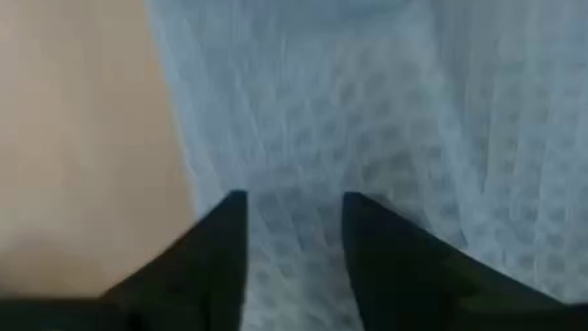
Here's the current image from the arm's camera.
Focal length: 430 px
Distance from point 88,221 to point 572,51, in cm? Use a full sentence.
The real-world distance between point 572,51 and point 88,221 is approximately 15.4 cm.
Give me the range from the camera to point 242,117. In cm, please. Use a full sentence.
From the viewpoint of this photo, point 242,117 is 12.9 cm away.
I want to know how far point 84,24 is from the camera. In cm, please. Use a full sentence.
From the look of it, point 84,24 is 12.8 cm from the camera.
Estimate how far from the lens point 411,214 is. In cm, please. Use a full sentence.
The z-distance from the camera to point 411,214 is 13.0 cm.
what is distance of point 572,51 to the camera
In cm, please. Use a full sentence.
Seen from the camera, point 572,51 lies at a depth of 12.4 cm.
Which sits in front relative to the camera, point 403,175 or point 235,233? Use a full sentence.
Between point 403,175 and point 235,233, the lens is nearest to point 235,233.
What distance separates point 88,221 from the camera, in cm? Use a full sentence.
Point 88,221 lies at roughly 13.8 cm from the camera.
